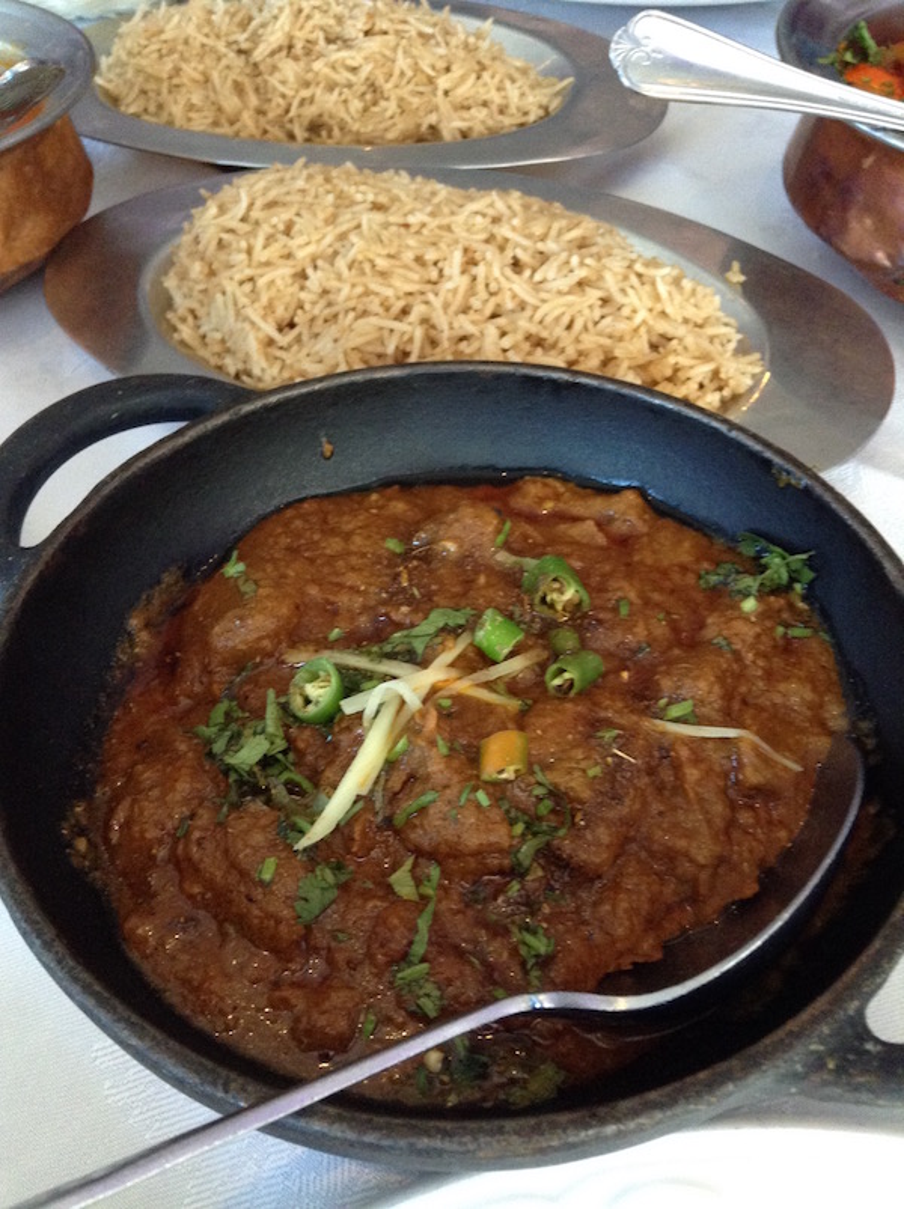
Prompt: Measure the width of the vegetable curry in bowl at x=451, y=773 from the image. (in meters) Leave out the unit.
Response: 0.150

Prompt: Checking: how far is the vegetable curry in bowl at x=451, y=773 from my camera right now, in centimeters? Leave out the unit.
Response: 28.7

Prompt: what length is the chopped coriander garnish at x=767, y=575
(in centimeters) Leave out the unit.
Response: 2.4

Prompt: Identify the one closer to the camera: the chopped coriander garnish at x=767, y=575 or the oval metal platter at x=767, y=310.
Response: chopped coriander garnish

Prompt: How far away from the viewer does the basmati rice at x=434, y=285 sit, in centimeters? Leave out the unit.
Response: 40.3

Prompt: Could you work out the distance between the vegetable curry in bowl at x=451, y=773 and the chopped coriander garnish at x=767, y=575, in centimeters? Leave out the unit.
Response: 8.9

